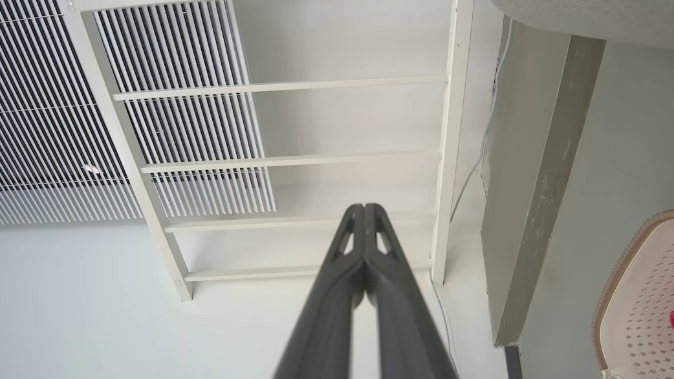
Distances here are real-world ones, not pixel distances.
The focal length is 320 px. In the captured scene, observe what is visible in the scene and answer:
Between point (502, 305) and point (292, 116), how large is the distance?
34.30 inches

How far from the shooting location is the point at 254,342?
1.02 meters

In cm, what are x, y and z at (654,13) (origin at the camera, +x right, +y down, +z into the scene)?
(18.6, -10.3, 16.5)

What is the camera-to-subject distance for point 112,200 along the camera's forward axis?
114.9 cm

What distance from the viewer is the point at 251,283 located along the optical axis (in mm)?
1081

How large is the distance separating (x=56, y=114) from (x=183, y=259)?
0.58 metres

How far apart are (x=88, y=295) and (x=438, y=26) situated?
1.42 metres

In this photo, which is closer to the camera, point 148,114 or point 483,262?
point 148,114

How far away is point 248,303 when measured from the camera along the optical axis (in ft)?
3.48

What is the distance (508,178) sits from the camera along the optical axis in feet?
2.78

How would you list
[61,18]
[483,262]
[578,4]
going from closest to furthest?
[578,4] < [61,18] < [483,262]

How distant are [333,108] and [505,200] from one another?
1.927 feet

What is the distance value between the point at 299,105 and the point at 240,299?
0.67m

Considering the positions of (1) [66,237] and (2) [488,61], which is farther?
(1) [66,237]

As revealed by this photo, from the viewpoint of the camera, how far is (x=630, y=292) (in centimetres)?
40.6

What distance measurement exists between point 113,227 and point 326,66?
0.95 metres

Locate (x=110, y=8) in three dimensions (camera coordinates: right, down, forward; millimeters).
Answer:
(-503, -401, 706)

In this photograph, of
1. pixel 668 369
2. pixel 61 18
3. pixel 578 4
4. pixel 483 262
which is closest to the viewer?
pixel 578 4

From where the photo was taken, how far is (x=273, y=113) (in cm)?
103.0

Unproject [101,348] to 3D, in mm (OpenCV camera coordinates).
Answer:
(-770, 521, 1056)

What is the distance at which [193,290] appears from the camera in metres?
1.09

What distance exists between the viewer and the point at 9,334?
1080mm
